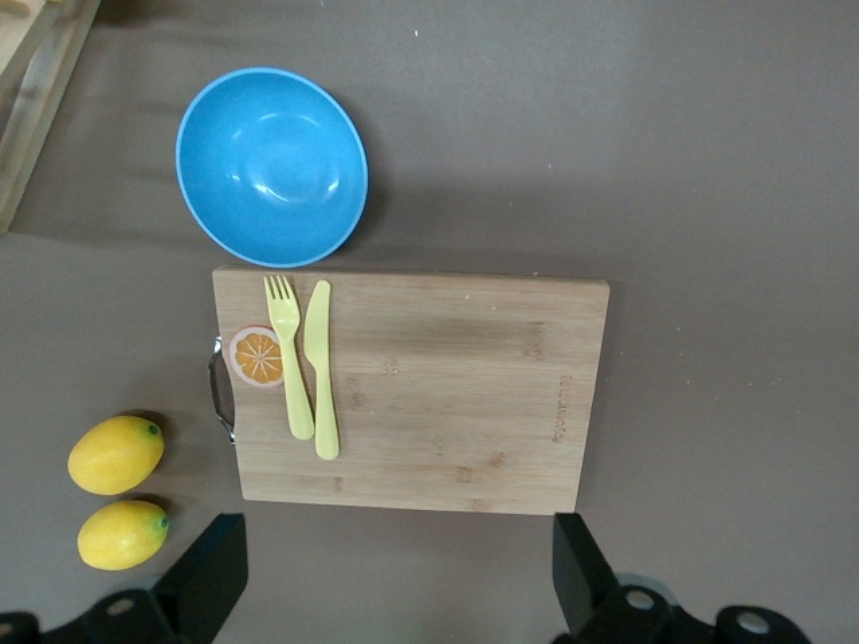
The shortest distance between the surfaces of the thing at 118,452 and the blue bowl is 19.9 cm.
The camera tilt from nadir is 21 deg.
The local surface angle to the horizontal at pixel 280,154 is 9 deg.
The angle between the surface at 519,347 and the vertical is 90 deg.
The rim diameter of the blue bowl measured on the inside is 12.4 cm.
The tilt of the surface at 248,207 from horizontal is 39 deg.
